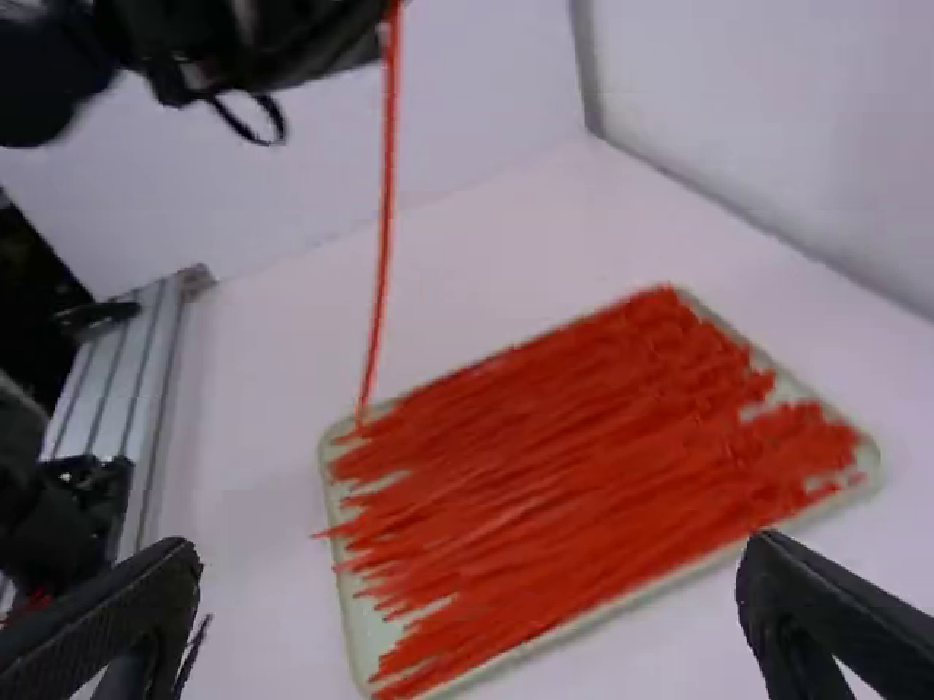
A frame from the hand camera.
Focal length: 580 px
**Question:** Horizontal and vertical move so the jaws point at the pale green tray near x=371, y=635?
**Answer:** 66 mm to the left, 260 mm down

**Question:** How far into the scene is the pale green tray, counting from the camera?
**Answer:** 379 mm

